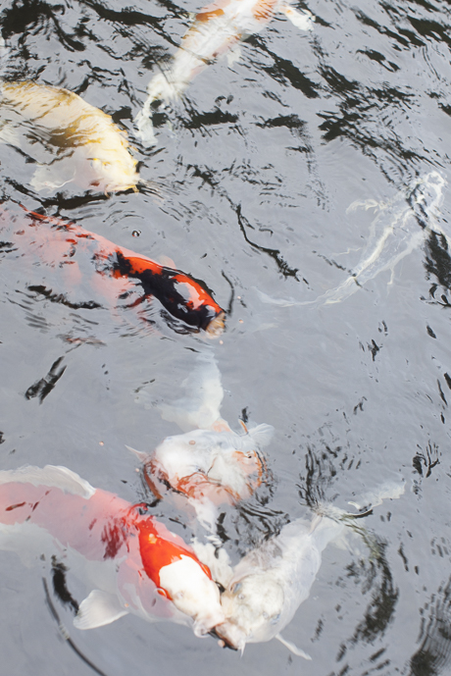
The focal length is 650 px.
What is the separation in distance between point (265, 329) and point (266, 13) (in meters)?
3.91

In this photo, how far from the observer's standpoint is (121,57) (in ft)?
20.8

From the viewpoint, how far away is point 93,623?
11.4ft

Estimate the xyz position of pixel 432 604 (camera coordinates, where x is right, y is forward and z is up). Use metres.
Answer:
(1.23, 3.80, -1.58)

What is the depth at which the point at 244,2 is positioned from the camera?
699cm

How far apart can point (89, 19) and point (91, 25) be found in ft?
0.32

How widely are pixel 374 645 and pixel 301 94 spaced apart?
4.85 m

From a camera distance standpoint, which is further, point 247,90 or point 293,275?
point 247,90

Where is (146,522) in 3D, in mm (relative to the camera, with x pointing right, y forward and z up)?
(-473, 3789, -1106)

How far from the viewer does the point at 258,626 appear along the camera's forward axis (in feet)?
11.7

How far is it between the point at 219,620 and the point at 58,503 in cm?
115

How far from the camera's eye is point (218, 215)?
5.38 metres

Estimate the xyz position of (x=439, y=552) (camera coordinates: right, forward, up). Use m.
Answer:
(1.32, 3.99, -1.33)

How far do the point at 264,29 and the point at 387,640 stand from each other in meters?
5.85

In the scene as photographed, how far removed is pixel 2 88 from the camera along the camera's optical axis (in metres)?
5.86

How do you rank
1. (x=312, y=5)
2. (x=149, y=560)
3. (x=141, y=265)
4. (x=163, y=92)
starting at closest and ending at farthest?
(x=149, y=560)
(x=141, y=265)
(x=163, y=92)
(x=312, y=5)

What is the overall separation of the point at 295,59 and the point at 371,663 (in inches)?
217

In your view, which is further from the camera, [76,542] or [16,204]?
[16,204]

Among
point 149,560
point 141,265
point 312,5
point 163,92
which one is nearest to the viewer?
point 149,560

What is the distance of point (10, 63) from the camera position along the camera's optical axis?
6077 mm

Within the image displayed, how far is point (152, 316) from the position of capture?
4.75m

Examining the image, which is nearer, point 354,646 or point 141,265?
point 354,646

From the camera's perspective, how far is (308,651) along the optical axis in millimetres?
3570
